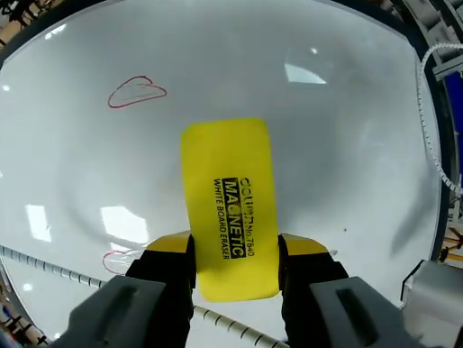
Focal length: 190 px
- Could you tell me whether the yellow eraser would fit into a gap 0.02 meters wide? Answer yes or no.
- No.
